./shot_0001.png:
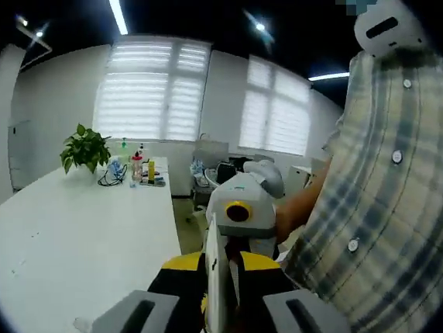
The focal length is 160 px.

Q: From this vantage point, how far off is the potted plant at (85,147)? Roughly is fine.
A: Estimated at 28 inches.
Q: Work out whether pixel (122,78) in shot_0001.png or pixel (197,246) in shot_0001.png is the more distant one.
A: It's pixel (122,78) in shot_0001.png.
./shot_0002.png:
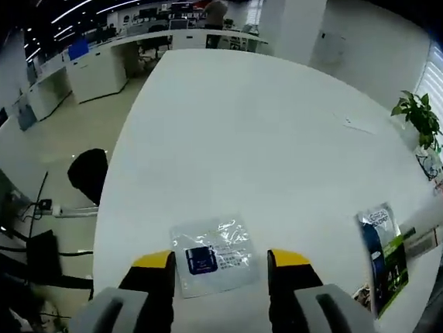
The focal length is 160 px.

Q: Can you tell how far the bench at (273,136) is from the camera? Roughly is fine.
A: That's 9 inches.
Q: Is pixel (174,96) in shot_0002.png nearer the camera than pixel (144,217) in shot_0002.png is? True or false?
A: false
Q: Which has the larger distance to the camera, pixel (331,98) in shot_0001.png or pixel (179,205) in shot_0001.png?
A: Pixel (331,98) in shot_0001.png is more distant.
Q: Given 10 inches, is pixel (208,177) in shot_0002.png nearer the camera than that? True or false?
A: true
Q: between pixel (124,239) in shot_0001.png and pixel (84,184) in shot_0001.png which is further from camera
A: It's pixel (84,184) in shot_0001.png.
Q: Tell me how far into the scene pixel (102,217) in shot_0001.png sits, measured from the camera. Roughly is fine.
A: Its depth is about 20 inches.
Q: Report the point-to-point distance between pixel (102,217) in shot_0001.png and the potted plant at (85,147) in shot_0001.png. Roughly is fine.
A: roughly 19 inches
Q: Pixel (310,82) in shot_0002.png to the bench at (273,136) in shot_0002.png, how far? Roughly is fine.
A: That's roughly 17 inches.
